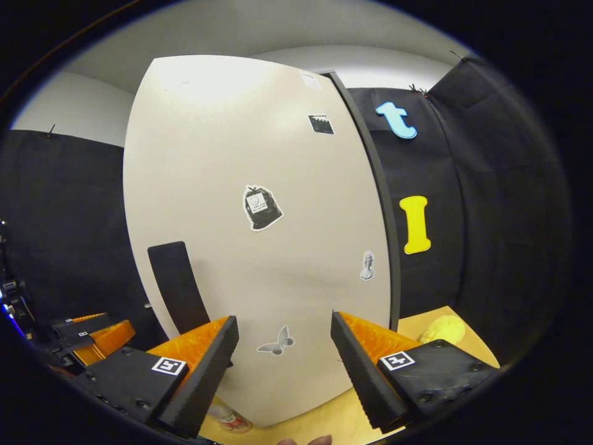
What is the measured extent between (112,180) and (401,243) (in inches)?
61.36

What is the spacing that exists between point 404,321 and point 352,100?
859mm

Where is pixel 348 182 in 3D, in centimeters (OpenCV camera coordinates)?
(7.5, -6.4, 27.1)

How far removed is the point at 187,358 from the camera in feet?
0.219

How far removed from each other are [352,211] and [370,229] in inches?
1.94

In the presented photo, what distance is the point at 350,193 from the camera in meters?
0.271

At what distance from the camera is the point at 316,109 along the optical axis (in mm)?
260

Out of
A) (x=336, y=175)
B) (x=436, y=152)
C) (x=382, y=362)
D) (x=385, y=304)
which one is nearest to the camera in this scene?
(x=382, y=362)

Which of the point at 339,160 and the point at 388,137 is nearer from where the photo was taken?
the point at 339,160

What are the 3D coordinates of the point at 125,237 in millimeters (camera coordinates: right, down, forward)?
(-904, 82, 761)

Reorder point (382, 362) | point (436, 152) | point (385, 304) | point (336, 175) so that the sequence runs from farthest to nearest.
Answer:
point (436, 152)
point (385, 304)
point (336, 175)
point (382, 362)

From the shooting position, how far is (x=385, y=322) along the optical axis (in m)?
0.307

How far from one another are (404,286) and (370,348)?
3.007 feet

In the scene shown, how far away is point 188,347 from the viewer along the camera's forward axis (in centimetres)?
7.7

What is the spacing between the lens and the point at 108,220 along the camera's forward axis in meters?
0.726

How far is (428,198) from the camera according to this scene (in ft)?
2.522

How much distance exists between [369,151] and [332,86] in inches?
6.64

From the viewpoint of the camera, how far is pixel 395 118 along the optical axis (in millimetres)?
767

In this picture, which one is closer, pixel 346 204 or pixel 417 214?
pixel 346 204

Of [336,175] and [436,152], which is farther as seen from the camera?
[436,152]

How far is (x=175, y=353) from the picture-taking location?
0.225 feet

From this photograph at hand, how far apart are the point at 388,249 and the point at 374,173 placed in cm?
14.3

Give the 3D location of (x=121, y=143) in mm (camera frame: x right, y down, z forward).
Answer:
(-1166, -636, 844)
